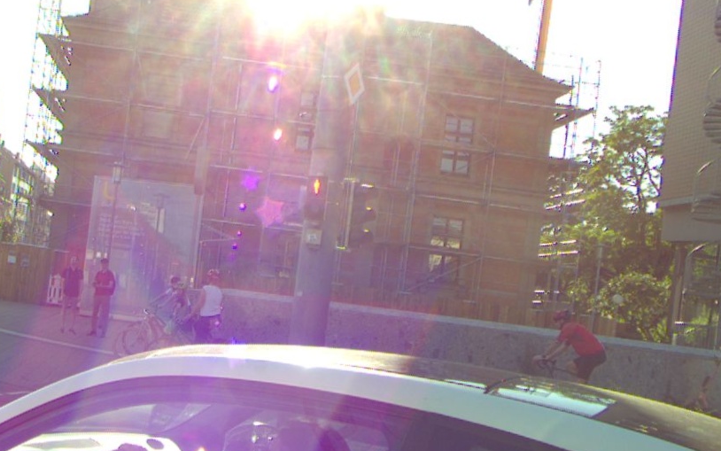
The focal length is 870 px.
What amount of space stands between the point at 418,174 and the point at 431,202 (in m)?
1.23

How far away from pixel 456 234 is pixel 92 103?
51.9 feet

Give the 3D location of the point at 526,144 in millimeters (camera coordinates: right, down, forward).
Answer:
(6634, -3128, 37855)

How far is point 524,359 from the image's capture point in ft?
60.7

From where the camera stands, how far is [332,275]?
1115cm

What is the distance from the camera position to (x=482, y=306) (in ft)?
108

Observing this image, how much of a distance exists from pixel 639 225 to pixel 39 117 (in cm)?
4838

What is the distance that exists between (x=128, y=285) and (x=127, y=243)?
1242mm

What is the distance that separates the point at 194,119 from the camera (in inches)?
1386

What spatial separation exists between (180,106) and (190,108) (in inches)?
17.2

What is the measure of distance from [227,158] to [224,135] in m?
0.90

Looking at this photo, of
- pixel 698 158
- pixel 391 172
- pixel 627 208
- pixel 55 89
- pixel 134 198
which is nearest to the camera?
pixel 134 198

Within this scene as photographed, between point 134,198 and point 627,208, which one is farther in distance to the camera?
point 627,208

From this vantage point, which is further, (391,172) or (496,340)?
(391,172)

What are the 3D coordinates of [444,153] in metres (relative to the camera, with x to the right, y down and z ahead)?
(3.77, -3.22, 42.67)

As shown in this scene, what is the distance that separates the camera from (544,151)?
37.9m

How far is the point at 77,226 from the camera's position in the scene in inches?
1339

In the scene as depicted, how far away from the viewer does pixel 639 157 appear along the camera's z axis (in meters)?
66.1

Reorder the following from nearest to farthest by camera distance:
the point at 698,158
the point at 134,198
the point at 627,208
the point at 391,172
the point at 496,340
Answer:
the point at 496,340
the point at 134,198
the point at 391,172
the point at 698,158
the point at 627,208

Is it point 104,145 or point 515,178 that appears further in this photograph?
point 515,178

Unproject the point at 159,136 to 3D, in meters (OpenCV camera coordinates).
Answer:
(-8.19, -3.48, 35.10)

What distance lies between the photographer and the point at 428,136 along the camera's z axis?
122ft

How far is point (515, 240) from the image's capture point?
1476 inches
